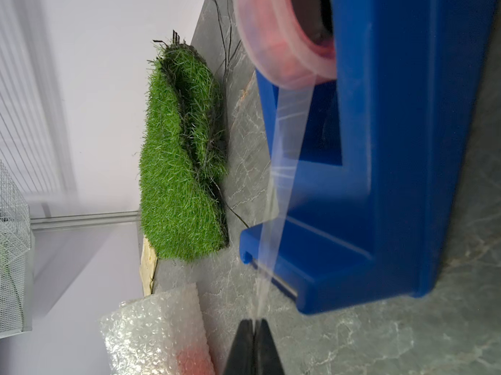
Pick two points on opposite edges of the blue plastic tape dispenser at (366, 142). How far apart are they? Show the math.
Physical size ≈ 7.3 cm
Edges: (264, 121), (461, 163)
Size in pixels = √((461 - 264)² + (163 - 121)²) = 201 px
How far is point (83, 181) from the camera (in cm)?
64.7
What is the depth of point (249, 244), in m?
0.10
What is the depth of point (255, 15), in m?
0.07
